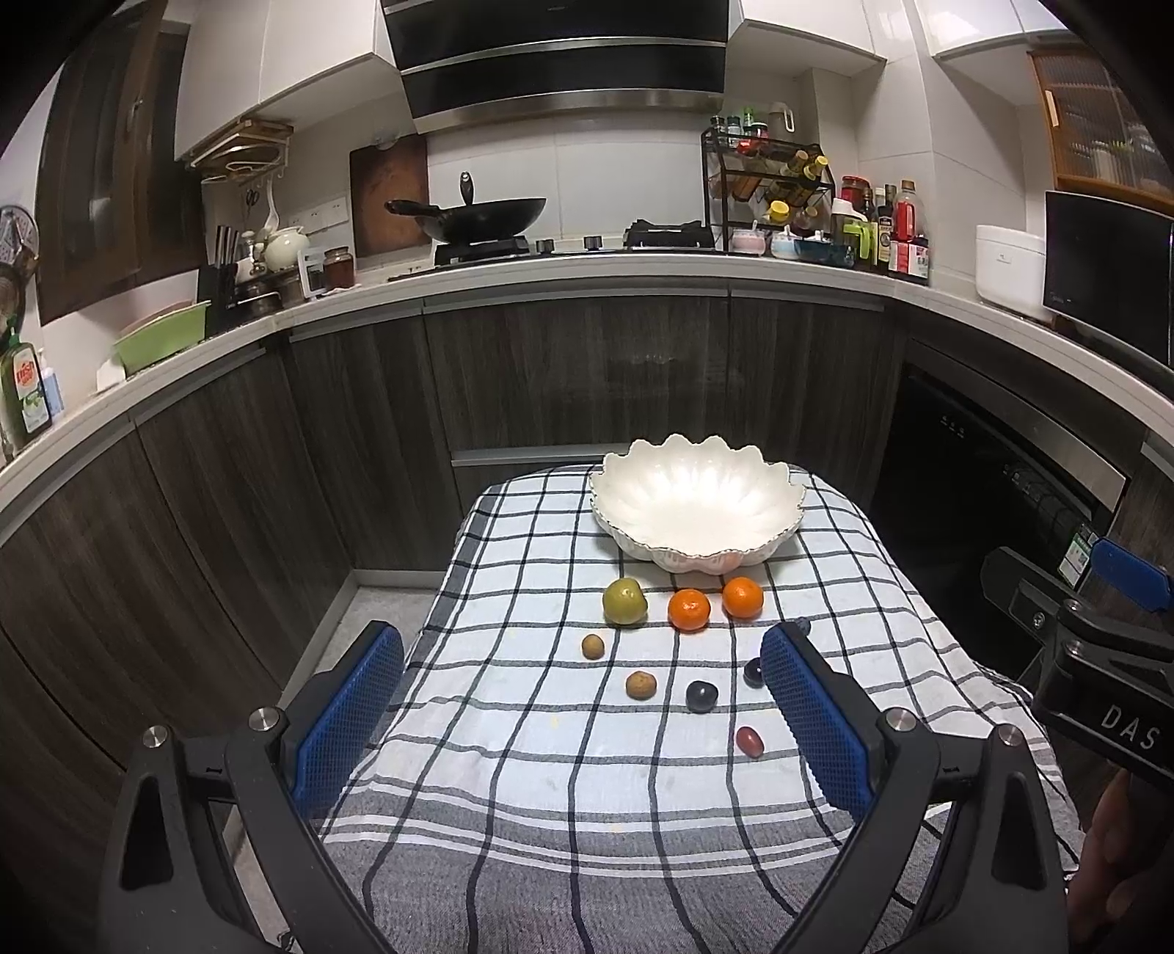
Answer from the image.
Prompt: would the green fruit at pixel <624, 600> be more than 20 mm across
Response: yes

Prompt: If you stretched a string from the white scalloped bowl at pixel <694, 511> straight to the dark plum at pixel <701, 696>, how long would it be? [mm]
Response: Around 316 mm, point to point.

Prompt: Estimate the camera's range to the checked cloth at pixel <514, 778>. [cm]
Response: 31.5 cm, roughly.

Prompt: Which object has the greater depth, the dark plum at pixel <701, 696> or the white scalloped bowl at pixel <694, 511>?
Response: The farther one is the white scalloped bowl.

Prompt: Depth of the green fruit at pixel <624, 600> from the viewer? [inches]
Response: Somewhere near 17.6 in.

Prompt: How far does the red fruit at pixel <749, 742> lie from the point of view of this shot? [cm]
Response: The depth is 31.9 cm.

